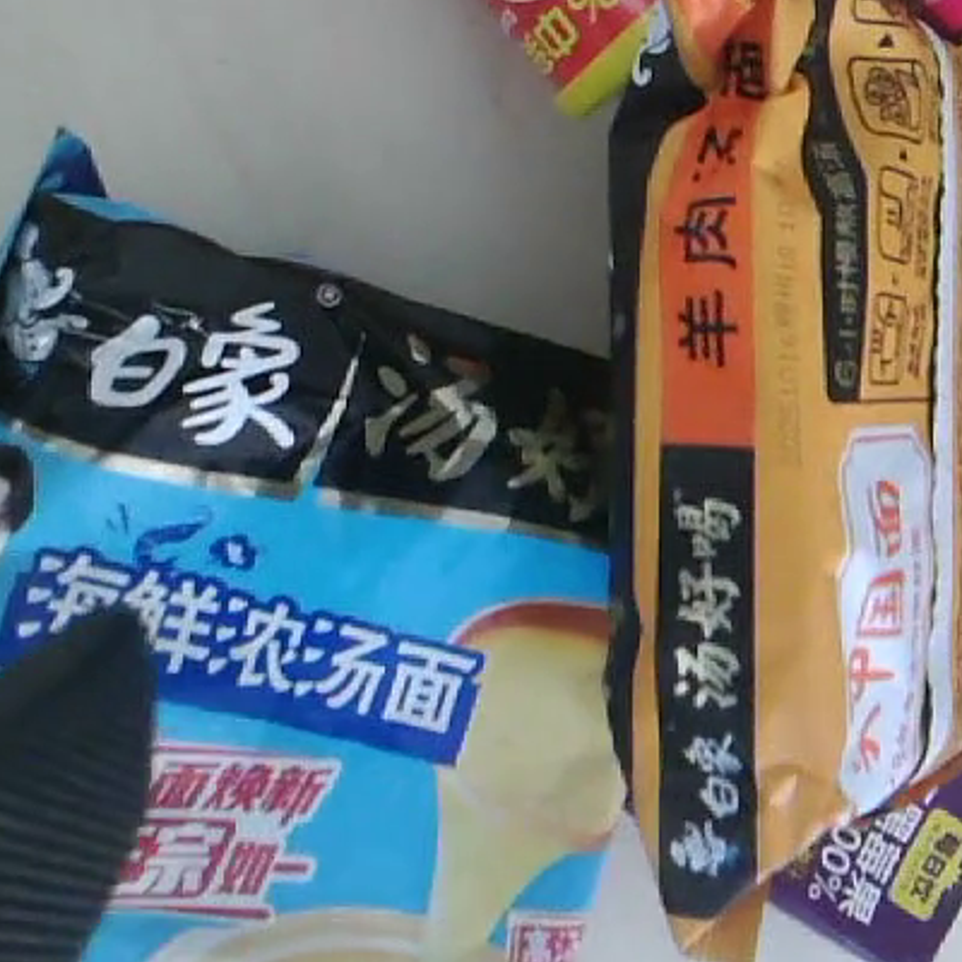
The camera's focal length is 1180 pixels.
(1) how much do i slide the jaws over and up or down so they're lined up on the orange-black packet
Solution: Lining up the fingers on the orange-black packet means moving them 36 mm to the right and 4 mm up.
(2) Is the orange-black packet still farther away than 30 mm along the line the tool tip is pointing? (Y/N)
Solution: Y
